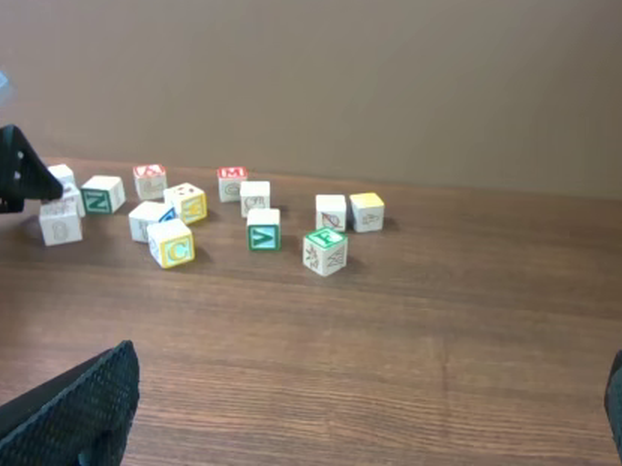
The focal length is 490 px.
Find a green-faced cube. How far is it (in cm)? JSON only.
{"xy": [263, 218], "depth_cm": 47.0}
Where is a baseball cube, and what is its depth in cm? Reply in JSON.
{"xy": [233, 174], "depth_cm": 55.5}
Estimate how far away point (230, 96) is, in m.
0.600
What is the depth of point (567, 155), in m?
0.624
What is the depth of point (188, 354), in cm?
34.2
